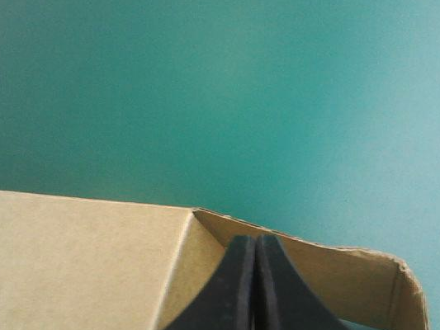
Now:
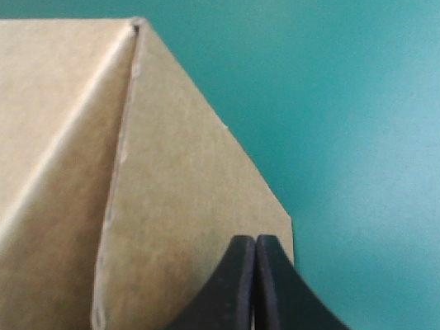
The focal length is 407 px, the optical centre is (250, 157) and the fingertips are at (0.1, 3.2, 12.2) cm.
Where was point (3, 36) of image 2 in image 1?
[116, 213]
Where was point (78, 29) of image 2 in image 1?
[162, 212]
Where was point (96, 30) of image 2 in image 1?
[173, 214]
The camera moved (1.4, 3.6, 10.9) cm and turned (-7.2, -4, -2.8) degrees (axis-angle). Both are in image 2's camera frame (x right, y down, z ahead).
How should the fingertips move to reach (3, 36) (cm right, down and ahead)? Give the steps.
Same point in image 1: (116, 213)
Lens distortion: small
Corrected for the turn = (116, 213) rotated by (7.2, 4, 2.8) degrees = (147, 155)
Disparity in x = 147 - 3 = 144 px
Pixels from centre = 147 - 250 = -103 px
Depth = (focal length * move right - pixels from centre * move ahead) / disparity = (407 * 1.4 - (-103) * 10.9) / 144 = (569.8 - (-1122.7)) / 144 = 1692.5 / 144 = 11.8 cm
Right of the camera = (x - centre x) * depth / focal length = (3 - 250) * 11.8 / 407 = -7.2 cm
Down from the camera = (y - centre y) * depth / focal length = (36 - 157) * 11.8 / 407 = -3.5 cm
Offset = (right, down, depth) - fingertips = (-7.2, -3.5, 11.8) - (0.1, 3.2, 12.2) = (-7.3, -6.7, -0.4) cm
Between the fingers? no
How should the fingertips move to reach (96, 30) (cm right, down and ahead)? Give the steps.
Same point in image 1: (173, 214)
Lens distortion: small
Corrected for the turn = (173, 214) rotated by (7.2, 4, 2.8) degrees = (201, 159)
Disparity in y = 159 - 30 = 129 px
Pixels from centre = 159 - 157 = 2 px
Depth = (focal length * move down - pixels from centre * move ahead) / disparity = (407 * 3.6 - 2 * 10.9) / 129 = (1465.2 - 21.8) / 129 = 1443.4 / 129 = 11.2 cm
Right of the camera = (x - centre x) * depth / focal length = (96 - 250) * 11.2 / 407 = -4.2 cm
Down from the camera = (y - centre y) * depth / focal length = (30 - 157) * 11.2 / 407 = -3.5 cm
Offset = (right, down, depth) - fingertips = (-4.2, -3.5, 11.2) - (0.1, 3.2, 12.2) = (-4.3, -6.7, -1.0) cm
Between the fingers? no
